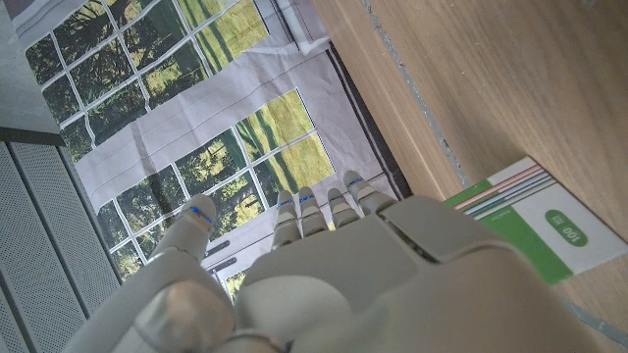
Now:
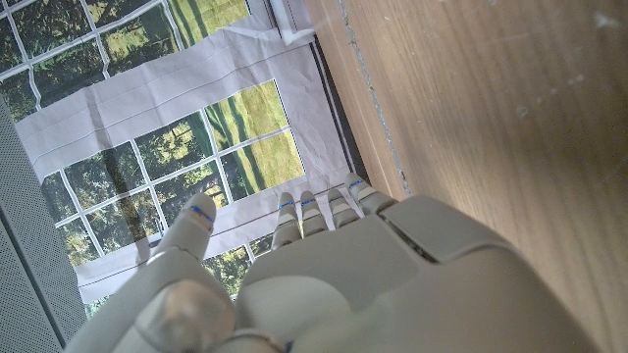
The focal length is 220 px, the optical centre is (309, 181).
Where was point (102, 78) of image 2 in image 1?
[145, 112]
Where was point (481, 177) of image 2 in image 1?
[546, 96]
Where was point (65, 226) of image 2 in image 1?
[118, 251]
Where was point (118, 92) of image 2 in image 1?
[158, 122]
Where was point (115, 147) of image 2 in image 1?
[158, 172]
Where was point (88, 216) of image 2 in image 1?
[138, 238]
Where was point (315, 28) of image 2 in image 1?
[330, 35]
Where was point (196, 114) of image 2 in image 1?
[228, 131]
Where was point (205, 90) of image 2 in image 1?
[235, 108]
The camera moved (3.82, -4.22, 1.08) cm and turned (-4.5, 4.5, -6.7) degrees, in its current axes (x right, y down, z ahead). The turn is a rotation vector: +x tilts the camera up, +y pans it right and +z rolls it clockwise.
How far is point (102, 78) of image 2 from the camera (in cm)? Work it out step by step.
Same point in image 1: (145, 112)
Lens distortion: small, but non-square pixels can throw off triangulation
Depth: about 55.3 cm
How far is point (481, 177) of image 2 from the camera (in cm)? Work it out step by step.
Same point in image 1: (546, 96)
Lens distortion: small, but non-square pixels can throw off triangulation
Depth: about 14.0 cm
